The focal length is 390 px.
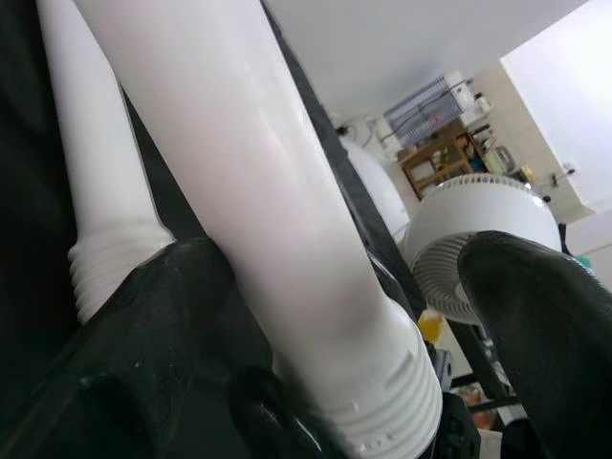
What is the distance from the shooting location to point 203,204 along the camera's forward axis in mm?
87

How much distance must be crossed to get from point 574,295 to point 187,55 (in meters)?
0.082

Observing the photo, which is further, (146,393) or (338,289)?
(338,289)

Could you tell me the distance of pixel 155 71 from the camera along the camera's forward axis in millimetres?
77

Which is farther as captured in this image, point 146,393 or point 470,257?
point 470,257

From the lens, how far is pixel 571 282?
0.066 meters

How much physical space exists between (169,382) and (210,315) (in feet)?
0.055

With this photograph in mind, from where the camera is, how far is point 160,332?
6.4cm

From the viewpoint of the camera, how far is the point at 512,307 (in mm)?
77

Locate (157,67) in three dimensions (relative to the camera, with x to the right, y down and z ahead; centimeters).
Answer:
(-3.0, -3.2, 7.7)

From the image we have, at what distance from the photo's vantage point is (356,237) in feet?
0.313

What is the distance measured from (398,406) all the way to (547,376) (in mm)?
39

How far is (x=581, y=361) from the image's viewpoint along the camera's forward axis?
62mm

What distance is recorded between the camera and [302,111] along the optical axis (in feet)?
0.295

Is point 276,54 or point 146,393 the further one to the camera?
point 276,54

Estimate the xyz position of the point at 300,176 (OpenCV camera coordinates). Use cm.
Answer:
(-0.2, -1.1, 8.5)

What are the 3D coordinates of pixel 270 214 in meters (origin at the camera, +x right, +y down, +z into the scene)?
(-0.009, -0.003, 0.084)

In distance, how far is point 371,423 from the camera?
95 mm

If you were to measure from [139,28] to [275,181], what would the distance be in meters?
0.039
